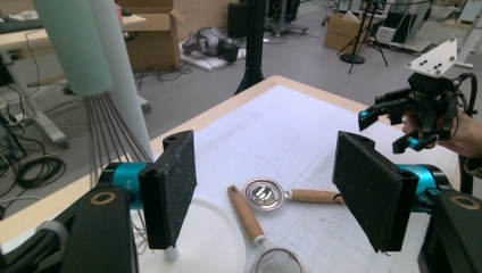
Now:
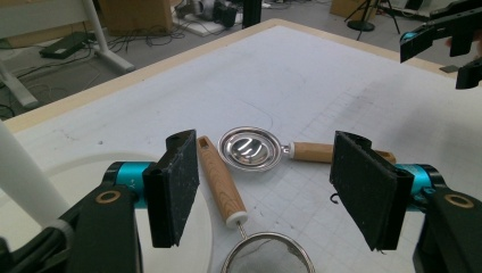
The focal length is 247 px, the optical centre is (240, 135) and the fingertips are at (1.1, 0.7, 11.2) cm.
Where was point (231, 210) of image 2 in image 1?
[256, 234]
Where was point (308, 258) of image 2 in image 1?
[301, 262]
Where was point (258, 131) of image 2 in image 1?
[268, 180]
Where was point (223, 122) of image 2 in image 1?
[243, 173]
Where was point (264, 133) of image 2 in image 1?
[272, 182]
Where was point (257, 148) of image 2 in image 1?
[268, 193]
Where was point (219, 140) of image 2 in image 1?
[243, 187]
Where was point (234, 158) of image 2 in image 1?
[254, 200]
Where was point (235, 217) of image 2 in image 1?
[258, 239]
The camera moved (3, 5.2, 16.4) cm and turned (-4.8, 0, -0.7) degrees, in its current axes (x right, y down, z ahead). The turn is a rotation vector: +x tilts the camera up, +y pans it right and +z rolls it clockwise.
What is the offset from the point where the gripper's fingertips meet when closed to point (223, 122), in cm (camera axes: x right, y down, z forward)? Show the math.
Same point in image 1: (243, 173)
Lens distortion: small
Without the rotation = (243, 173) rotated by (4.8, 0, 0.7) degrees = (243, 152)
Disparity in y = 152 - 122 = 30 px
Pixels from centre = 152 - 135 = 17 px
Depth = (focal length * move down - pixels from centre * move ahead) / disparity = (247 * 5.2 - 17 * 16.4) / 30 = (1284.4 - 278.8) / 30 = 1005.6 / 30 = 33.5 cm
Right of the camera = (x - centre x) * depth / focal length = (223 - 240) * 33.5 / 247 = -2.3 cm
Down from the camera = (y - centre y) * depth / focal length = (122 - 135) * 33.5 / 247 = -1.8 cm
From the fingertips = (right, down, depth) - fingertips = (-2.3, -1.8, 33.5) - (1.1, 0.7, 11.2) = (-3.4, -2.5, 22.3) cm
Between the fingers? no
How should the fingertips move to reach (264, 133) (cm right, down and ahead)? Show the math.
Same point in image 1: (272, 182)
Lens distortion: small
Without the rotation = (272, 182) rotated by (4.8, 0, 0.7) degrees = (271, 161)
Disparity in y = 161 - 133 = 28 px
Pixels from centre = 161 - 135 = 26 px
Depth = (focal length * move down - pixels from centre * move ahead) / disparity = (247 * 5.2 - 26 * 16.4) / 28 = (1284.4 - 426.4) / 28 = 858 / 28 = 30.6 cm
Right of the camera = (x - centre x) * depth / focal length = (264 - 240) * 30.6 / 247 = 3.0 cm
Down from the camera = (y - centre y) * depth / focal length = (133 - 135) * 30.6 / 247 = -0.2 cm
From the fingertips = (right, down, depth) - fingertips = (3.0, -0.2, 30.6) - (1.1, 0.7, 11.2) = (1.9, -0.9, 19.4) cm
Between the fingers? no
